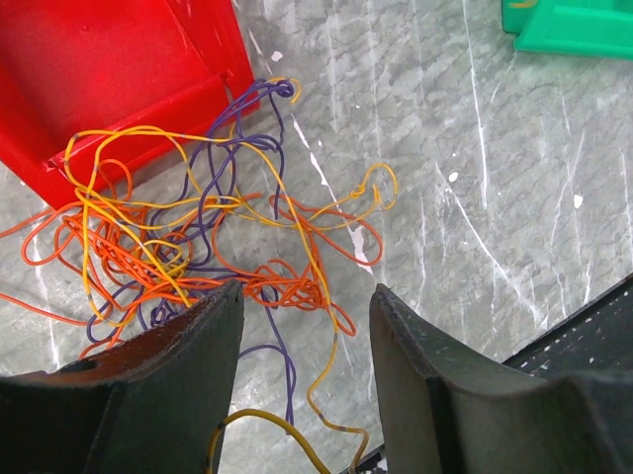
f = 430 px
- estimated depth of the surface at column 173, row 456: 0.08 metres
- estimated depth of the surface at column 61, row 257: 0.23 metres
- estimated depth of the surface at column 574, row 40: 0.28 metres
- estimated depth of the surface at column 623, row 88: 0.33 metres
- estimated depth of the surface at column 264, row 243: 0.26 metres
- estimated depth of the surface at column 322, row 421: 0.27 metres
